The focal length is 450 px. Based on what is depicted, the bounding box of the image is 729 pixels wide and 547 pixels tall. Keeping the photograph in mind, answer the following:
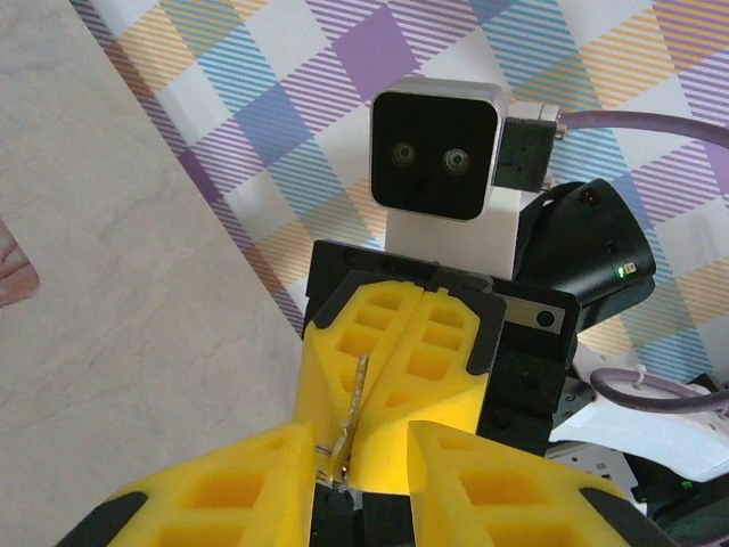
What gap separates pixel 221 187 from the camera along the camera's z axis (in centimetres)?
69.8

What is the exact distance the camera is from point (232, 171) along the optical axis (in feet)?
2.25

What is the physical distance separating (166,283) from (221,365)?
110 mm

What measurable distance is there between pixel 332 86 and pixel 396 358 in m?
0.58

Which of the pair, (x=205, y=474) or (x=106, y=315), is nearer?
(x=205, y=474)

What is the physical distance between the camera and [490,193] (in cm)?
15.5

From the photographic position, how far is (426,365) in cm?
11.8

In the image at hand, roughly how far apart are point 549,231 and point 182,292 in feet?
1.34

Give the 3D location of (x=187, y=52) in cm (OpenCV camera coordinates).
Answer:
(-24.4, -31.7, 63.4)

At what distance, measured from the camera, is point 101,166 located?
18.93 inches

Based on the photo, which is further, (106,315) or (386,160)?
(106,315)

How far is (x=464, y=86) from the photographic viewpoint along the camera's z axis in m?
0.14

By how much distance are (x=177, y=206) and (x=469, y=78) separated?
0.42 meters

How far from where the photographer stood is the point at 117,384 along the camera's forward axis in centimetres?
38.2

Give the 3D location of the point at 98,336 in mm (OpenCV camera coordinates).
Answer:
(-226, 54, 386)

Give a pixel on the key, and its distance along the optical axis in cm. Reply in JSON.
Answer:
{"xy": [355, 399], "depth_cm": 10.1}

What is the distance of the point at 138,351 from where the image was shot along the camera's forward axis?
0.41 m

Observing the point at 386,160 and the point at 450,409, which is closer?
the point at 450,409
